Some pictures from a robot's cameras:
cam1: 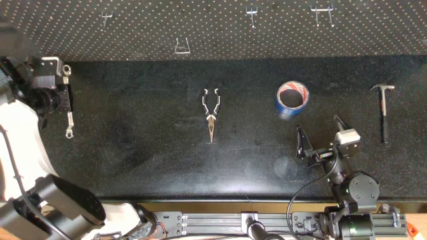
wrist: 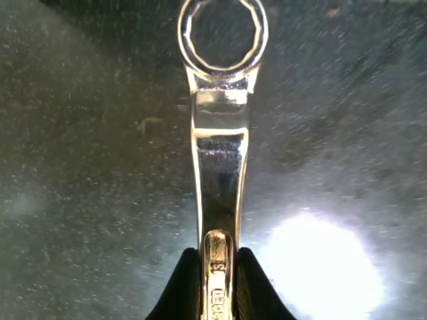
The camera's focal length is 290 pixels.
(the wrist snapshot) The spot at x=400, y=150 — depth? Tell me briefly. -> 23.9 centimeters, roughly.
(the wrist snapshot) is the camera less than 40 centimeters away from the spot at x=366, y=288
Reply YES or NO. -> YES
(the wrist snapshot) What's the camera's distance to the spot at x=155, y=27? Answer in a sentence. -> It's roughly 24.2 centimeters from the lens.
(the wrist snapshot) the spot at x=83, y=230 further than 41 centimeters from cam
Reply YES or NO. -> NO
